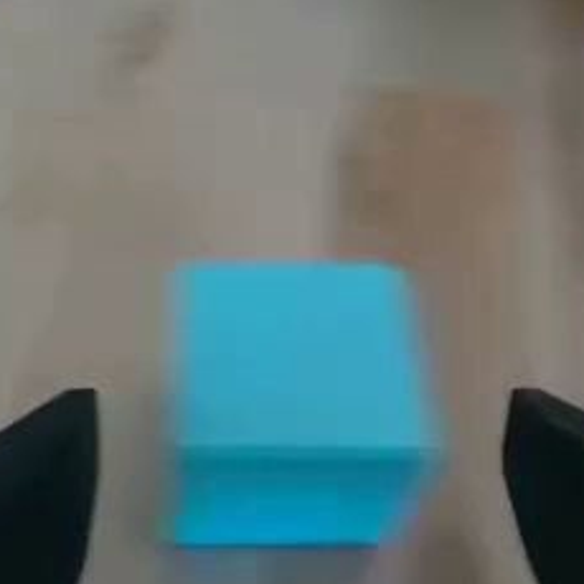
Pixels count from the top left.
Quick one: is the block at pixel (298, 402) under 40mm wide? yes
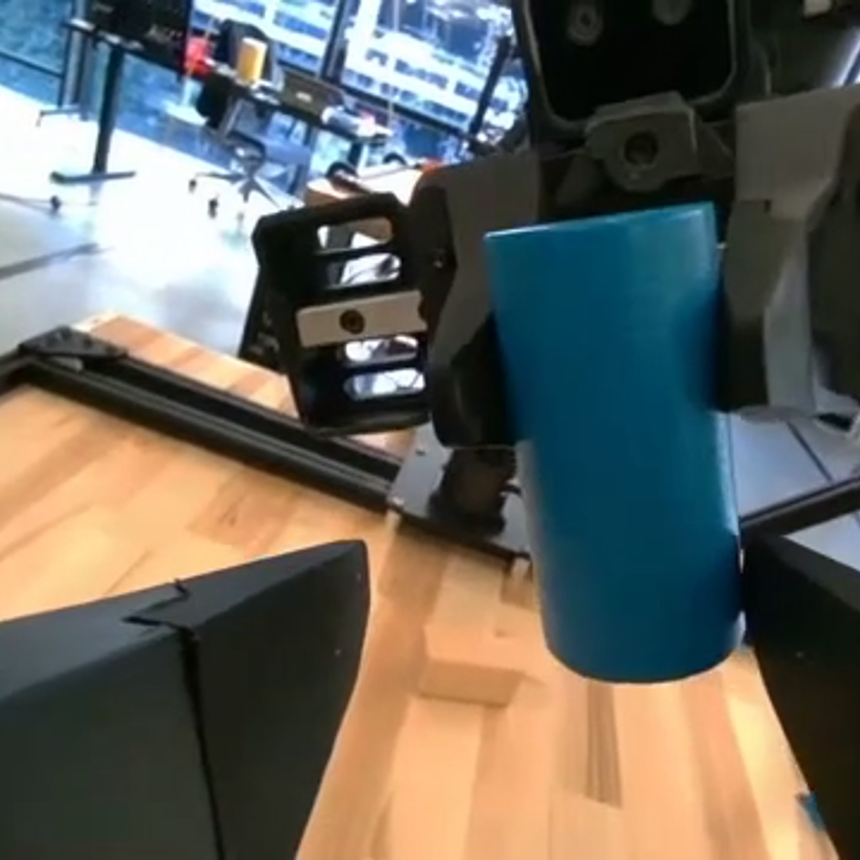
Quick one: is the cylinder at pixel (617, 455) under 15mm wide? no
